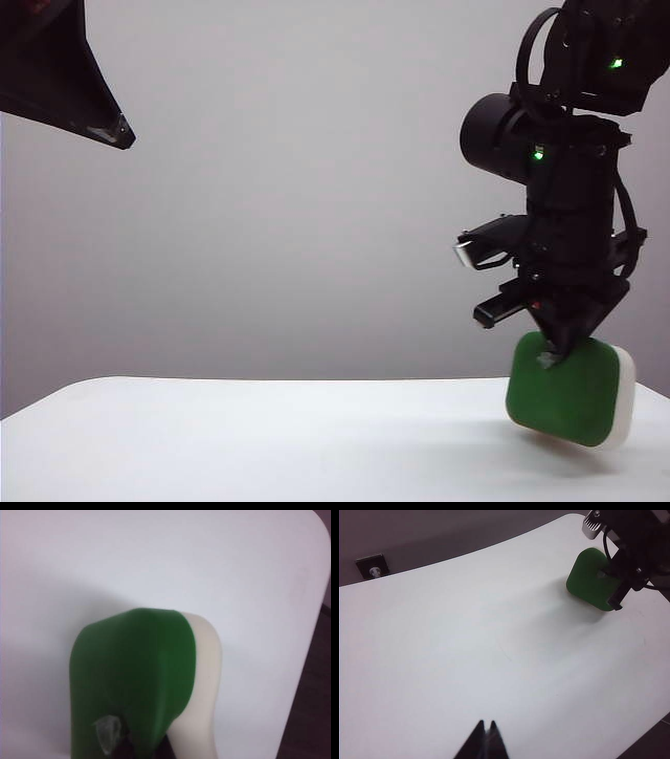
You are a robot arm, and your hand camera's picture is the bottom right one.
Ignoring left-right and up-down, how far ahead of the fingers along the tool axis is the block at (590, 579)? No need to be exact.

34 centimetres

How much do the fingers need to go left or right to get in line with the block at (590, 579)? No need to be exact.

Right by 15 centimetres

